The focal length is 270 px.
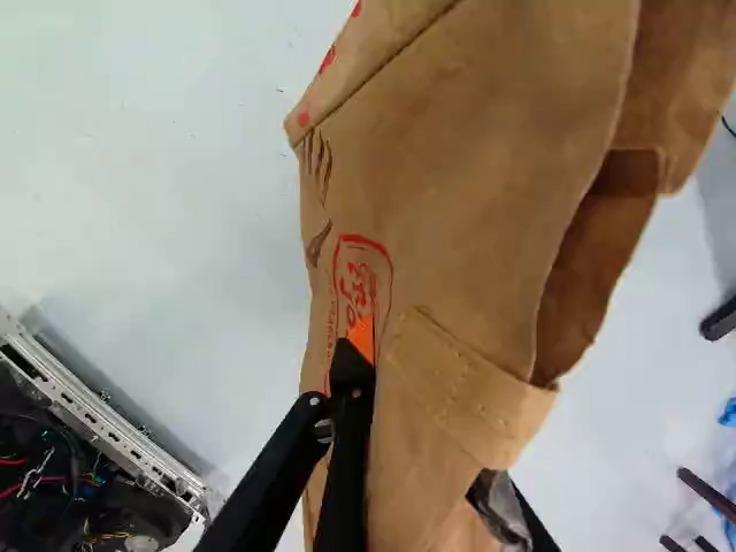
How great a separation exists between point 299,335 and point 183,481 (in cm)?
35.8

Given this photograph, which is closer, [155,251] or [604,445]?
[155,251]

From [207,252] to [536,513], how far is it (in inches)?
47.88

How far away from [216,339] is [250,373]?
0.097m

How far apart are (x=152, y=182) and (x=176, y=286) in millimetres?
183

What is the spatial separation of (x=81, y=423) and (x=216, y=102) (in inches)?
22.86

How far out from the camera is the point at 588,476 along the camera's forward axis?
2.886ft

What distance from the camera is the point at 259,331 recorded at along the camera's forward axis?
557 millimetres

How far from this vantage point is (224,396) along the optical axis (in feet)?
1.906

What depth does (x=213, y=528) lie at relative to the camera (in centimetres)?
8.0

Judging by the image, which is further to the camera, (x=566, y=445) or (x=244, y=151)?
(x=566, y=445)

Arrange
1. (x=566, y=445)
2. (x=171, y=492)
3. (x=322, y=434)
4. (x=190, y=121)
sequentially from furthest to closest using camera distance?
(x=566, y=445)
(x=171, y=492)
(x=190, y=121)
(x=322, y=434)

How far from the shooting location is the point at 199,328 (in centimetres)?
53.5

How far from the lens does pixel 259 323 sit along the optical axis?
55.3 centimetres

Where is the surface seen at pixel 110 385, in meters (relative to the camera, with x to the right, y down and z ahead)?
(-0.521, 0.193, 0.529)

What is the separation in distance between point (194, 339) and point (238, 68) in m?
0.484

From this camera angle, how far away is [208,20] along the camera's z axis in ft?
1.344

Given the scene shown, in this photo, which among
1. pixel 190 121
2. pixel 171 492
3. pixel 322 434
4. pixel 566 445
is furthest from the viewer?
pixel 566 445

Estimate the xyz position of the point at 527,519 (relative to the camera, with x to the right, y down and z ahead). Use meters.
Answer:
(0.046, 0.071, 0.082)

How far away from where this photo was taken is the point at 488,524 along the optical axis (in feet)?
0.278

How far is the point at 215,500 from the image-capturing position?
0.563 m

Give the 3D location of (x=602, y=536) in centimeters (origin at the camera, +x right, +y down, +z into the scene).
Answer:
(86.0, 95.3, 101.0)
